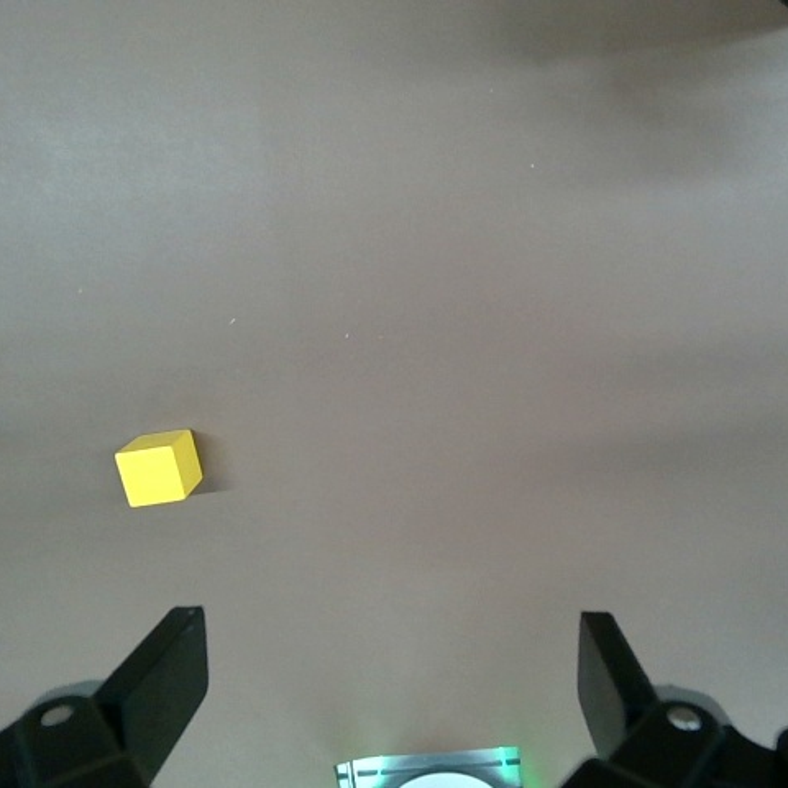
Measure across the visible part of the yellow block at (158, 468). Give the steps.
Real size ≈ 6.4 cm
Edge pixels: (120, 476), (198, 461)
Apparent size = √((198 − 120)² + (476 − 461)²) = 79 px
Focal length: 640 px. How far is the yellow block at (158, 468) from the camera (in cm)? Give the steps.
Depth = focal length × real size / apparent size = 640 × 6.4 / 79 = 51.8 cm
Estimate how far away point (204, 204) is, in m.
0.524
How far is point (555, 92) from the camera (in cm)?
50.9
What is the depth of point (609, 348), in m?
0.563
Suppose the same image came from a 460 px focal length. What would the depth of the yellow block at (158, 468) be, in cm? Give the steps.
Depth = focal length × real size / apparent size = 460 × 6.4 / 79 = 37.3 cm
